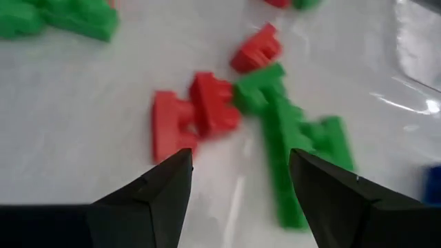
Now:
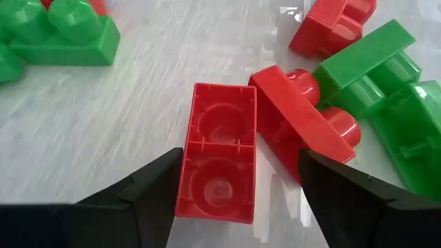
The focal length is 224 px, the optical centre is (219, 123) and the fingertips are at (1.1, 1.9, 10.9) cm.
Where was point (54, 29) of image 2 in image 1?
[78, 8]
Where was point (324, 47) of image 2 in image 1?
[247, 69]
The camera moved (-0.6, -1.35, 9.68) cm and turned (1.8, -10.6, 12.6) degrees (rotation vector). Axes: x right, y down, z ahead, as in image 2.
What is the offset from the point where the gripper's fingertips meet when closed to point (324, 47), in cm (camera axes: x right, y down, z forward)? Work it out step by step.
In image 1: (247, 69)
Lens distortion: small
With the camera's turn undone = (247, 69) rotated by (-1.8, 10.6, -12.6) degrees = (278, 65)
Parallax in x = 278 - 324 = -46 px
Pixels from centre = 278 - 219 = 59 px
Depth = (focal length · move right - pixels from centre · move ahead) / parallax = (224 · (-0.6) - 59 · 9.68) / (-46) = (-134.4 - 571.12) / (-46) = -705.52 / (-46) = 15.3 cm
Right of the camera ≈ 7.3 cm
Down from the camera ≈ -5.3 cm
Offset = (right, down, depth) - fingertips = (7.3, -5.3, 15.3) - (1.1, 1.9, 10.9) = (6.2, -7.2, 4.4) cm
Between the fingers? no
